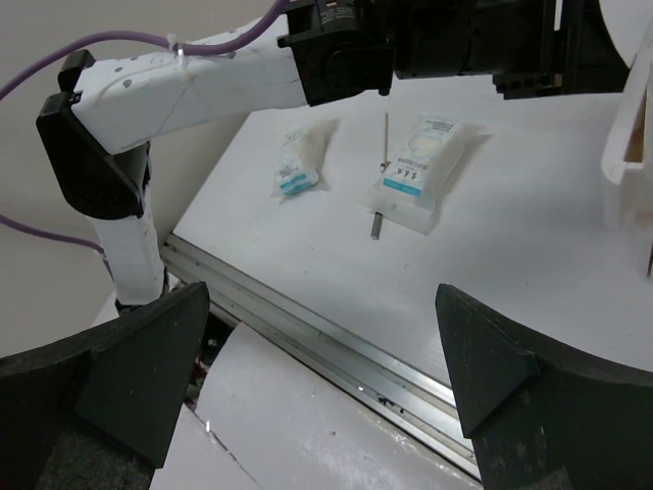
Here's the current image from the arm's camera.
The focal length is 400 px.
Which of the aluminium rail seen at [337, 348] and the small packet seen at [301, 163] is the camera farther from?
The small packet

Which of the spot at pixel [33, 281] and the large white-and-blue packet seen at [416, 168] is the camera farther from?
The spot at pixel [33, 281]

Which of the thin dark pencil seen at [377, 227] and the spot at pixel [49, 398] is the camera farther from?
The thin dark pencil seen at [377, 227]

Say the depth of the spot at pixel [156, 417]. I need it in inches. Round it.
4 inches

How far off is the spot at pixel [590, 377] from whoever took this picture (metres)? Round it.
0.06 metres

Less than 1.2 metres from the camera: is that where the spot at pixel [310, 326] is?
Yes

